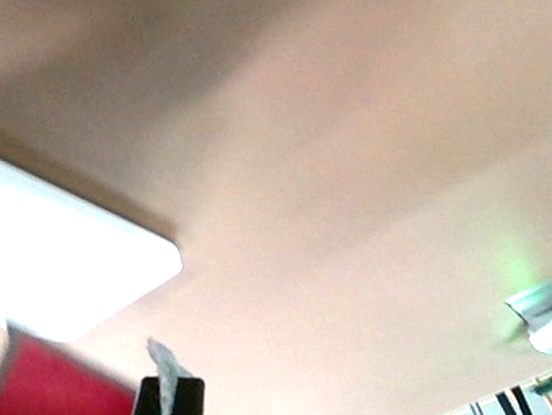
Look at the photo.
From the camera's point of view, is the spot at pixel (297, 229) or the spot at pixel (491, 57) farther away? The spot at pixel (297, 229) is further.
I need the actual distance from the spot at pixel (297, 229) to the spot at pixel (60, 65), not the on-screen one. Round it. Around 7 inches, point to point.
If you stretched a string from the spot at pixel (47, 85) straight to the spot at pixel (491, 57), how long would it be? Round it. They're about 8 inches apart.
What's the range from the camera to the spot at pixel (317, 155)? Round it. 13 inches from the camera.
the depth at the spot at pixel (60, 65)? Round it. Close to 9 inches.
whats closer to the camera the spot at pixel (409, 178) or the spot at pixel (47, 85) Looks like the spot at pixel (47, 85).
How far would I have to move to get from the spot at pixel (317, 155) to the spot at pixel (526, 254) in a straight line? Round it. That's roughly 9 inches.
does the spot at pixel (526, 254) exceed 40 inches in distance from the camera No.
